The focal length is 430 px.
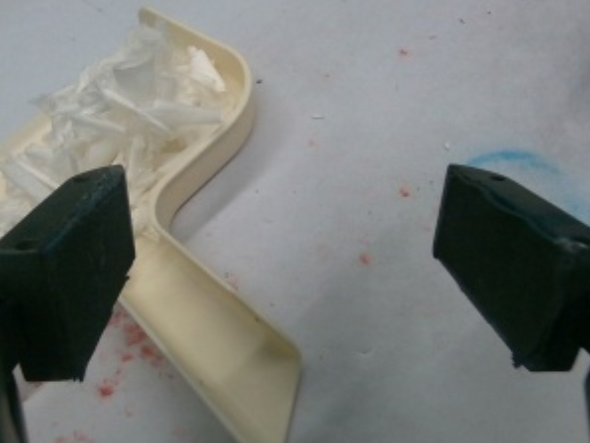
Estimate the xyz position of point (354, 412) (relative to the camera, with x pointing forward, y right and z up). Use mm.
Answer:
(122, 17, -54)

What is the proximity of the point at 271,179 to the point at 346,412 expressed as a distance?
3.35 inches

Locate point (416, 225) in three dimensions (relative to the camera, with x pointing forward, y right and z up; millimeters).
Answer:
(149, 40, -1)

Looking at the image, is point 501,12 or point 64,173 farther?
point 501,12

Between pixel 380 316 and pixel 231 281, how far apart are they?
50 mm

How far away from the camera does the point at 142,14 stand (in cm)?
20.9

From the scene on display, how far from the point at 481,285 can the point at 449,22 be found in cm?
14.5

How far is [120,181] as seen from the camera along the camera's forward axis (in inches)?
3.80

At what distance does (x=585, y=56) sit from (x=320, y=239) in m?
0.127

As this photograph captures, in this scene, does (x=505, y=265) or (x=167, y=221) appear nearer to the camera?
(x=505, y=265)

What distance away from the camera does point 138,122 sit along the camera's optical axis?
14.5 centimetres

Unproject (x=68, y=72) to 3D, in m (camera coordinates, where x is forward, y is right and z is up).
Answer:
(0.215, -0.118, 0.078)

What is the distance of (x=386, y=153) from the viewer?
0.164 m

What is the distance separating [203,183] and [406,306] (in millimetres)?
88

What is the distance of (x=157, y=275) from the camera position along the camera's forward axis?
151mm

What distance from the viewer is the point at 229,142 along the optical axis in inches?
6.48

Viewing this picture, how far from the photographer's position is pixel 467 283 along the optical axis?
9.9 centimetres

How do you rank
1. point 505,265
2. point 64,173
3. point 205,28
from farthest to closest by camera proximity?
point 205,28
point 64,173
point 505,265

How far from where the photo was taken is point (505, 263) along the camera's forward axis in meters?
0.087

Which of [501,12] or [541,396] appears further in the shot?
[501,12]

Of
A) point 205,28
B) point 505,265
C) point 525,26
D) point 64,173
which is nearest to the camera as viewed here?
point 505,265

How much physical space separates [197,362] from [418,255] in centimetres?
7.9

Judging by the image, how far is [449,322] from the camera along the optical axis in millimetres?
132
